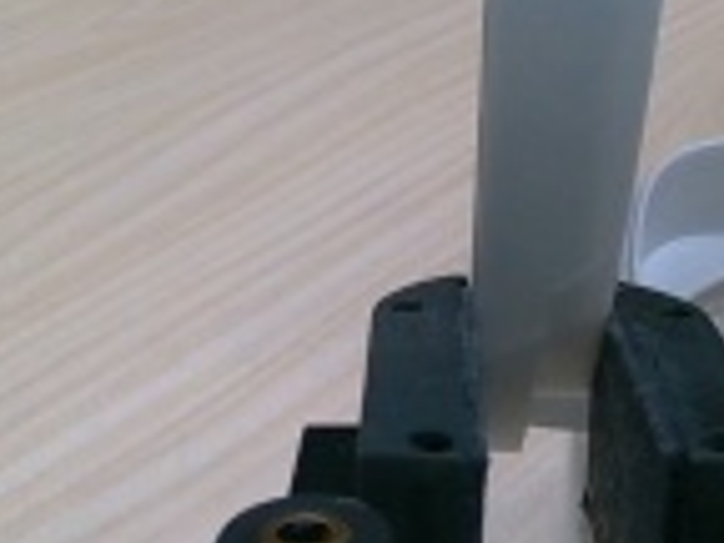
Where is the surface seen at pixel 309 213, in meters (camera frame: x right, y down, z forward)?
(-0.014, -0.015, 0.310)

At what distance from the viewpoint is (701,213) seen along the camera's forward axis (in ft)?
0.54

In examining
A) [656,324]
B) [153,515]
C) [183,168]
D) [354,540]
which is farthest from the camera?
[183,168]

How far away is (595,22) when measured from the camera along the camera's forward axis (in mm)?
90

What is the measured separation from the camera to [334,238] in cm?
30.3

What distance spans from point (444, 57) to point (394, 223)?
90 mm

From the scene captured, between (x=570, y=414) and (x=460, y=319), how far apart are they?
0.02m

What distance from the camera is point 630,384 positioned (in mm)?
91

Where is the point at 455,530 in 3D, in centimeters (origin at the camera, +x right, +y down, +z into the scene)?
(0.7, 2.0, 8.1)

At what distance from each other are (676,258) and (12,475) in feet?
0.50

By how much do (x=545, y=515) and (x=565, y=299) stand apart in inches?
5.55

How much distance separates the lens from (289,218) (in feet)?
1.01

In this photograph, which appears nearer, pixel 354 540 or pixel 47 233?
pixel 354 540

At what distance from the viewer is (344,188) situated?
1.048ft

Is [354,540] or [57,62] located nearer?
[354,540]

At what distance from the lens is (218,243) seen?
30.1 cm

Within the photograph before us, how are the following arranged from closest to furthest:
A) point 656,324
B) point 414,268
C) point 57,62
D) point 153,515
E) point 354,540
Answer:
point 354,540
point 656,324
point 153,515
point 414,268
point 57,62

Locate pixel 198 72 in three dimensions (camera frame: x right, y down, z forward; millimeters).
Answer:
(-51, -62, 363)

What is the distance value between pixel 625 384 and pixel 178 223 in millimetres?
227

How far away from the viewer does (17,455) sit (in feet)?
0.81

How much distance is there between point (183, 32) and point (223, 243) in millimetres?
111

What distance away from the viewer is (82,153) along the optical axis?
329 mm

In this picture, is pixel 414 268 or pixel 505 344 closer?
pixel 505 344
